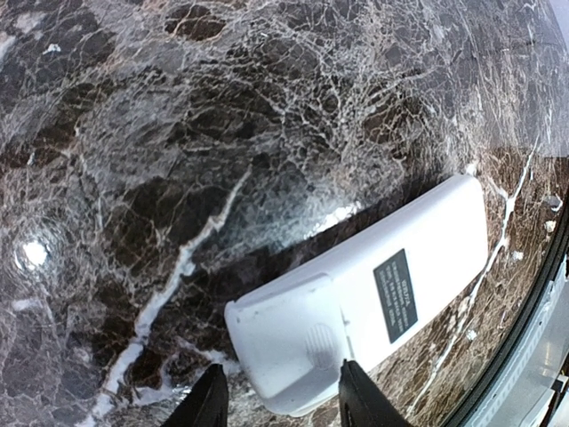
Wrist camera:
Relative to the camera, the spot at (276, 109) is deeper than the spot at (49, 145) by 2.8 cm.
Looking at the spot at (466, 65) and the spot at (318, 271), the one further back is the spot at (466, 65).
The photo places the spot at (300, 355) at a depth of 9.1 cm.
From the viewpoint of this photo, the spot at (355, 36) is 11.1 cm away.
